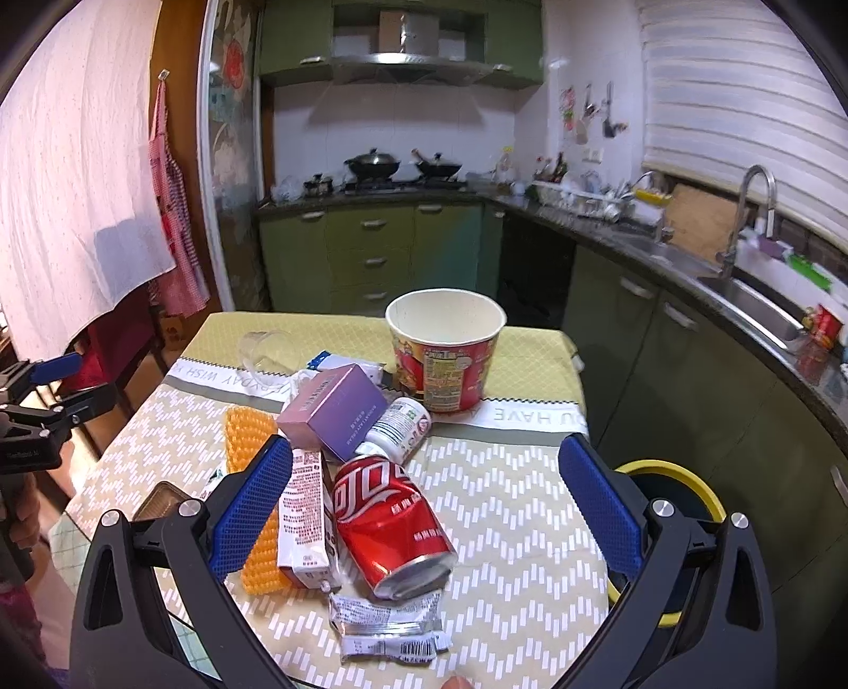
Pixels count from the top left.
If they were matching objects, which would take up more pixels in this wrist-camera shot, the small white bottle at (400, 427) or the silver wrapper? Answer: The silver wrapper
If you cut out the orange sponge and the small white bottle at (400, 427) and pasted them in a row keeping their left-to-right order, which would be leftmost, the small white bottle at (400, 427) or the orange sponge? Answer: The orange sponge
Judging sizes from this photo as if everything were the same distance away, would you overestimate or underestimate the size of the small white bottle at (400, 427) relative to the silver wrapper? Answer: Underestimate
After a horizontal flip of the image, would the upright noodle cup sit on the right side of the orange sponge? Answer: No
